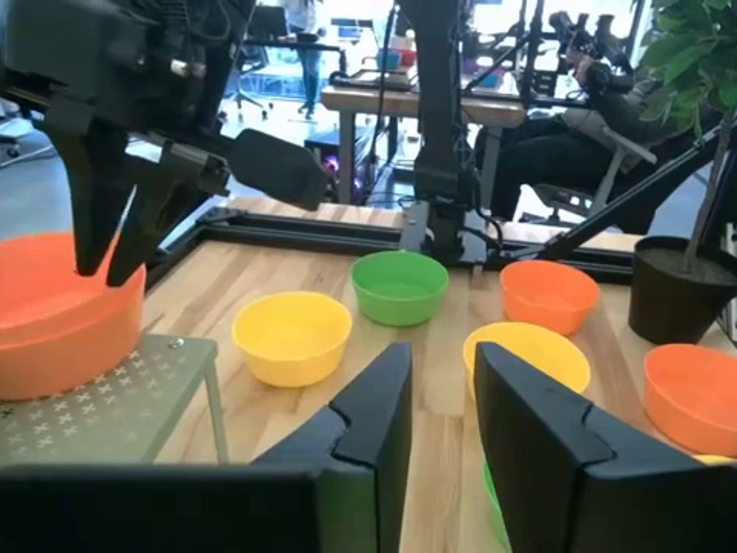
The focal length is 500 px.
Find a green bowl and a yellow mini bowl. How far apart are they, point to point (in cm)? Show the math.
Green bowl: at (399, 278), depth: about 65.7 cm
Yellow mini bowl: at (294, 324), depth: about 55.3 cm
Offset in the image plane: about 12.8 cm
Depth offset = 65.7 - 55.3 = 10.4 cm
Straight-line distance = sqrt(offset in the image plane^2 + depth offset^2) = sqrt(12.8^2 + 10.4^2) = 16.5 cm
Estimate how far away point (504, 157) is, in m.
2.44
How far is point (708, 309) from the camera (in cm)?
54.4
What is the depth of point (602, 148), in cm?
235.2
